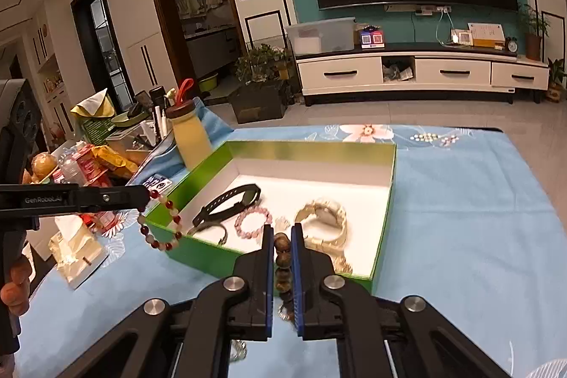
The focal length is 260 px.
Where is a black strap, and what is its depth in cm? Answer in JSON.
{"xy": [251, 190], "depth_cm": 38.0}
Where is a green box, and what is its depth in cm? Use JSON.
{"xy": [314, 160], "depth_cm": 38.2}
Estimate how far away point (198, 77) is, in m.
3.058
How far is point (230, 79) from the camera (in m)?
3.516
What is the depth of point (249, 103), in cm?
187.0
